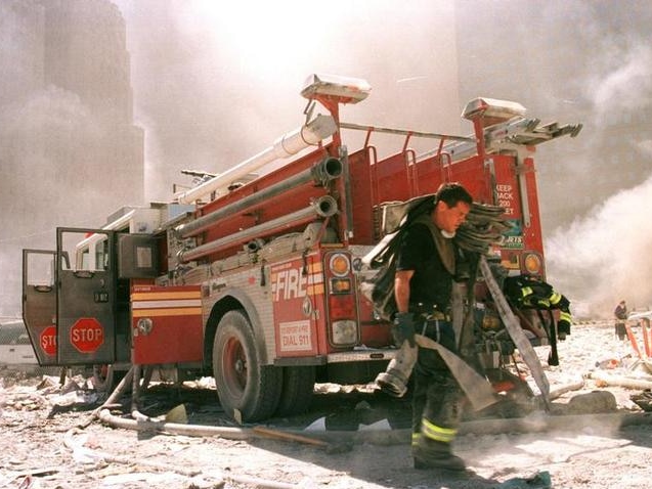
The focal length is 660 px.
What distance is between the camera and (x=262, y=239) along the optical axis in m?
5.83

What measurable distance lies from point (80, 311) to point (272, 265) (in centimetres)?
357

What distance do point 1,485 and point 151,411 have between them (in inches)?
139

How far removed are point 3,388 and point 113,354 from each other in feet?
16.3

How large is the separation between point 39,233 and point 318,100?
220 ft

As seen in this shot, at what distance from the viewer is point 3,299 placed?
6836 centimetres

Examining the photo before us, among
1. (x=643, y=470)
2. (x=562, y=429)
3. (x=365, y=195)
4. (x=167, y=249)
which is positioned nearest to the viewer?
(x=643, y=470)

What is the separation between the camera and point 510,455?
3.98 metres

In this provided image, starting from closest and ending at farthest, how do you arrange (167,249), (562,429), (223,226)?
(562,429) < (223,226) < (167,249)

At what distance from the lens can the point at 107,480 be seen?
3.84 meters

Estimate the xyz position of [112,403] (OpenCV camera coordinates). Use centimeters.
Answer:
(-228, 170, 706)

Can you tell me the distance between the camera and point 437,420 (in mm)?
3636

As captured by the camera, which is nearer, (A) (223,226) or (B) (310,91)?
(B) (310,91)

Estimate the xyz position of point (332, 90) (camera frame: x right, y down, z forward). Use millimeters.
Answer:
(47, -1177, 5062)

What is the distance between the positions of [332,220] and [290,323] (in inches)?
33.8

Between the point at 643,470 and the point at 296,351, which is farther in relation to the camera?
the point at 296,351

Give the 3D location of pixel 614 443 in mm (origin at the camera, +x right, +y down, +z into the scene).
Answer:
(1787, 1232, 4099)

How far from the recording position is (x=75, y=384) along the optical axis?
9.63 meters

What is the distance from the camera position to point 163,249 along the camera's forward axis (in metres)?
8.32

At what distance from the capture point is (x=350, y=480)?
12.0 ft

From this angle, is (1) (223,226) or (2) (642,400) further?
(1) (223,226)

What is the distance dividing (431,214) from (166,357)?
144 inches

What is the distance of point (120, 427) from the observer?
20.0ft
